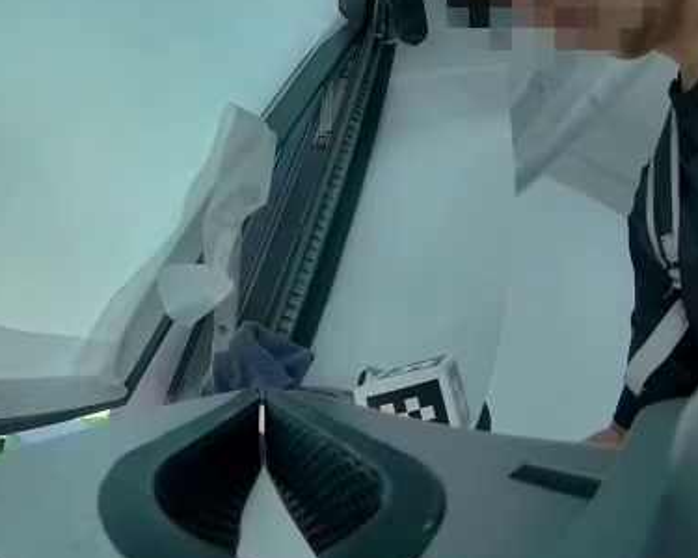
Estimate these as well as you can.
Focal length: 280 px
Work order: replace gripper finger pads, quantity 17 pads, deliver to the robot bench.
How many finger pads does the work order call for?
The work order calls for 17 pads.
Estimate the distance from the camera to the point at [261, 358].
250 mm.
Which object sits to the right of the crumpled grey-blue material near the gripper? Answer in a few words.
A white block with a black-and-white pattern
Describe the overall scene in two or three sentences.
A gripper with two dark, textured fingers is at the bottom of the view, facing pale surfaces crossed by a long dark ridged strip. Near it are some crumpled grey-blue material, a pale translucent item and a white block with a black-and-white pattern. A person in dark clothing with a light strap is partly visible on the right, with their face pixelated.
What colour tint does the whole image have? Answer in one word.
Teal
